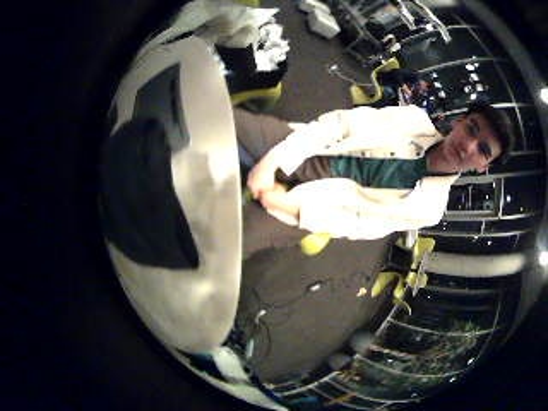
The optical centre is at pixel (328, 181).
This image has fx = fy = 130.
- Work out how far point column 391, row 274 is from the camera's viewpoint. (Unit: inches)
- 72.3 in
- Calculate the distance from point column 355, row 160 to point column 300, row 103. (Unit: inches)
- 40.8 in
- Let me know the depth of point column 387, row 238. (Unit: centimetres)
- 215.4 cm
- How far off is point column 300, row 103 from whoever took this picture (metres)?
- 1.153 m
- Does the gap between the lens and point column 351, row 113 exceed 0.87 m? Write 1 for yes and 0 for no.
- 0
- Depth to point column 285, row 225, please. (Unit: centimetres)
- 40.0 cm
